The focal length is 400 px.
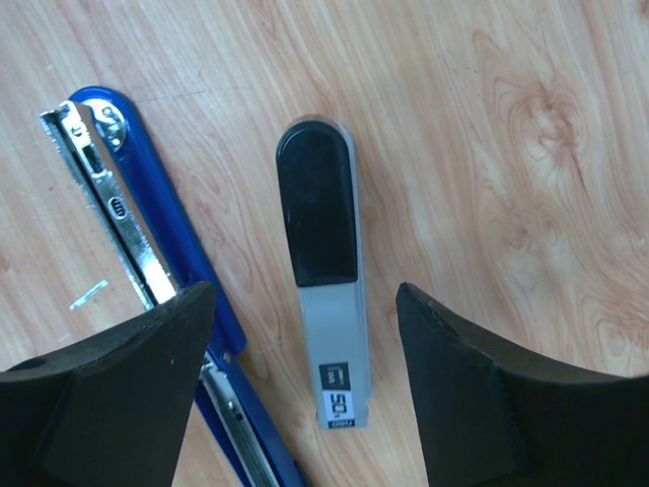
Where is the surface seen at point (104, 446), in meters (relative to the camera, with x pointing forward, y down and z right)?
(0.076, 0.040, -0.042)

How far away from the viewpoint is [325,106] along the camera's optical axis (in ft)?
0.647

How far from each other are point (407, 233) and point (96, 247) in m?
0.165

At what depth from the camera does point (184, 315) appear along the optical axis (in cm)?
11.9

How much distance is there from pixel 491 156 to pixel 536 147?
0.024 metres

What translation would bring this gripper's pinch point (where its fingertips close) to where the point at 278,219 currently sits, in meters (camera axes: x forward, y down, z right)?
(0.058, -0.031, -0.016)

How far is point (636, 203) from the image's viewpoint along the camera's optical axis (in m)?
0.205

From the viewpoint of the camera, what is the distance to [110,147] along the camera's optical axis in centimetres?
18.7

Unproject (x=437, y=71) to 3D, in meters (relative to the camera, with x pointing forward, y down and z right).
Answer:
(0.194, -0.084, 0.057)

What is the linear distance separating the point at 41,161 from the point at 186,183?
0.249 ft

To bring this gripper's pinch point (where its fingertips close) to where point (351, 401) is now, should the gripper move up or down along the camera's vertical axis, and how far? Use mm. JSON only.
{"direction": "down", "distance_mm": 55}

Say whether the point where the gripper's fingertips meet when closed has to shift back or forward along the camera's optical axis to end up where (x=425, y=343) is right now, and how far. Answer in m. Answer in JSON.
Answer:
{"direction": "back", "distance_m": 0.035}

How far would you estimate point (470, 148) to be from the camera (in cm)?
20.0

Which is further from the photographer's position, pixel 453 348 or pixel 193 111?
pixel 193 111

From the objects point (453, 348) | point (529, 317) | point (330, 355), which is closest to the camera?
point (453, 348)

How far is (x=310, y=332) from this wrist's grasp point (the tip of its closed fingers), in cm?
2.9

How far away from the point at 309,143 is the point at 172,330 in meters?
0.077

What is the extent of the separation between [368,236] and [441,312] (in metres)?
0.100

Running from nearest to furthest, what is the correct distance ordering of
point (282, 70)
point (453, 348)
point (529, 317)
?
point (453, 348) < point (282, 70) < point (529, 317)

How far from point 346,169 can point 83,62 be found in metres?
0.150

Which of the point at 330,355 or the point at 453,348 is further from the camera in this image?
the point at 330,355

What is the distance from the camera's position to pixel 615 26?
0.624 ft

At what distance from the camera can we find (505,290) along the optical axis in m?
0.213

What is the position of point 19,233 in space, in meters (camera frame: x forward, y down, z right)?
(0.209, -0.004, -0.161)

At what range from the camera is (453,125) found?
0.651ft

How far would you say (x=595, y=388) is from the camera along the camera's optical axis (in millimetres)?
44

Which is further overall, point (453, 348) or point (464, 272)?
point (464, 272)
